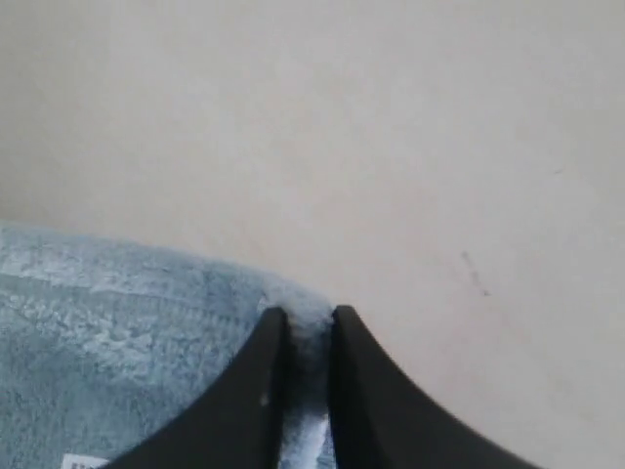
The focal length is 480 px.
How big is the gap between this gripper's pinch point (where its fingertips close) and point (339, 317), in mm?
15

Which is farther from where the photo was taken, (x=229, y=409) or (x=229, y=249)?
(x=229, y=249)

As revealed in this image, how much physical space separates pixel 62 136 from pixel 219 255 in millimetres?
83

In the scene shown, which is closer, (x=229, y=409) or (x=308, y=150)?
(x=229, y=409)

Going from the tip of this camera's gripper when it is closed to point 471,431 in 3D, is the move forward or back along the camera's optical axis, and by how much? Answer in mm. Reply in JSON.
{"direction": "back", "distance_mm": 51}

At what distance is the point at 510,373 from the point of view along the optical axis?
0.697ft

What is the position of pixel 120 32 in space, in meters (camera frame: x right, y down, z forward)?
(-0.084, -0.080, 0.214)

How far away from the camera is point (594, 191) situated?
22.2 cm

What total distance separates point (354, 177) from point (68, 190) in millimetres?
123

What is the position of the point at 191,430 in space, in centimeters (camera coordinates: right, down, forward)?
(-1.6, 3.0, 6.7)

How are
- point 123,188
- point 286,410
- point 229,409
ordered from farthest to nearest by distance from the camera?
point 123,188 > point 286,410 > point 229,409

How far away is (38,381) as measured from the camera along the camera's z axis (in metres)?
0.130

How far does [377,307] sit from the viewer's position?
0.211 metres

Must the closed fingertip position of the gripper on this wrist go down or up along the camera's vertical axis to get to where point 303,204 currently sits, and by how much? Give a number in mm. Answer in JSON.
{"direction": "up", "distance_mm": 36}

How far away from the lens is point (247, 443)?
0.064 meters

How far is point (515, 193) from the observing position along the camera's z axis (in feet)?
0.720

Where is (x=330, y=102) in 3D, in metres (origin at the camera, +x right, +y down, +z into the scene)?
(0.009, -0.051, 0.218)

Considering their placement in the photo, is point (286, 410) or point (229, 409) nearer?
point (229, 409)

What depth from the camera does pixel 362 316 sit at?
21.0cm

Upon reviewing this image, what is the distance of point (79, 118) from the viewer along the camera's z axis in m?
0.208

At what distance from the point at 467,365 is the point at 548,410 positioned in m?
0.040

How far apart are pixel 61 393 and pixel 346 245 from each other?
12.2 cm

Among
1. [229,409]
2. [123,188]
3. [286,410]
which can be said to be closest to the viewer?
[229,409]

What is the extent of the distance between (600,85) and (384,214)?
119 mm

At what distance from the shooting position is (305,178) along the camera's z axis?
214mm

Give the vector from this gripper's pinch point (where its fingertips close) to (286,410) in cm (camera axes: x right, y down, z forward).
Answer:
(-0.5, 1.2, -1.2)

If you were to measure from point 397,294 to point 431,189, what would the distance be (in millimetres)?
50
